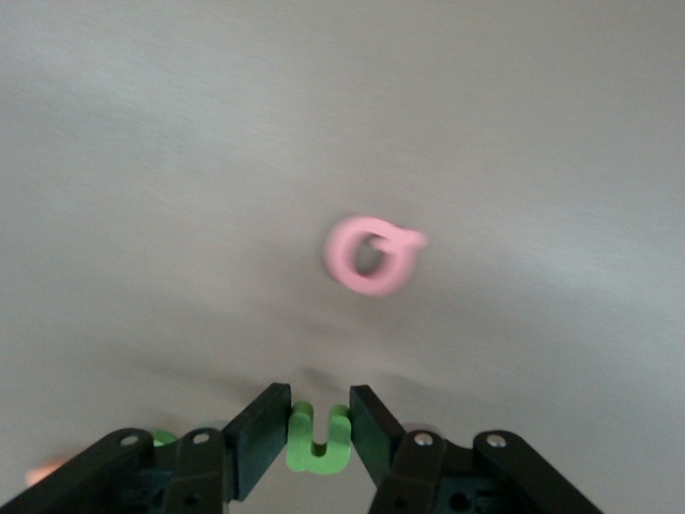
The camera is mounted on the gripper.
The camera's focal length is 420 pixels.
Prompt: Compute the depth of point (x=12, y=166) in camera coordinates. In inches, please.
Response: 6.8 inches.

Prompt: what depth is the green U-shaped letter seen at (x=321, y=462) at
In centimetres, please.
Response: 14.6 centimetres.

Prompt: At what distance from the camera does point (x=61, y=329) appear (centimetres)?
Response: 18.2 centimetres.

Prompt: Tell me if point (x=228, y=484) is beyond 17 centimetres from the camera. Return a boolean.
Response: False

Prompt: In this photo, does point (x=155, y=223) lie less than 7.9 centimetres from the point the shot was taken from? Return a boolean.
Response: False

